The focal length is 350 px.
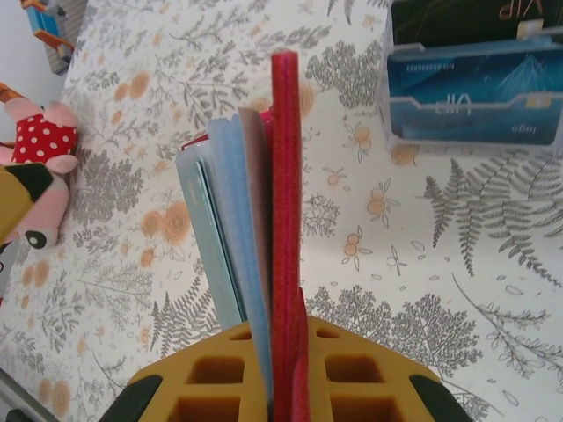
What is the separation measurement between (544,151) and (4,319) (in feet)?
2.303

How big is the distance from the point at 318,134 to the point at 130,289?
0.879 feet

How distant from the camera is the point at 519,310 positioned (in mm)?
199

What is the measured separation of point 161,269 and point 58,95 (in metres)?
0.517

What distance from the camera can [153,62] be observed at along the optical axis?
18.11 inches

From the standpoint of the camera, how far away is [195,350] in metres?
0.073

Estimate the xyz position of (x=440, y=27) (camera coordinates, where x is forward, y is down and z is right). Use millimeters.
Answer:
(206, -110, 95)

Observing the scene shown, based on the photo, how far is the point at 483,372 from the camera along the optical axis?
0.662 ft

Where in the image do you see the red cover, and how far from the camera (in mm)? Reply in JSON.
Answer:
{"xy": [286, 176], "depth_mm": 55}

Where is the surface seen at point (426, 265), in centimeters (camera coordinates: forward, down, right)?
(23.1, 3.7, 9.6)

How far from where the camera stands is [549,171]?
0.206 m

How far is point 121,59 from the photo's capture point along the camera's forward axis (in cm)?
50.8

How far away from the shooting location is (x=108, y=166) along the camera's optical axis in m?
0.465

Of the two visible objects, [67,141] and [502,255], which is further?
[67,141]

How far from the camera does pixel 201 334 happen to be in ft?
1.049

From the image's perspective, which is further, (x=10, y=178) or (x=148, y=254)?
(x=148, y=254)

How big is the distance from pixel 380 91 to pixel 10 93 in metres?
0.654

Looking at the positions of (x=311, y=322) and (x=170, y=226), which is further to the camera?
(x=170, y=226)
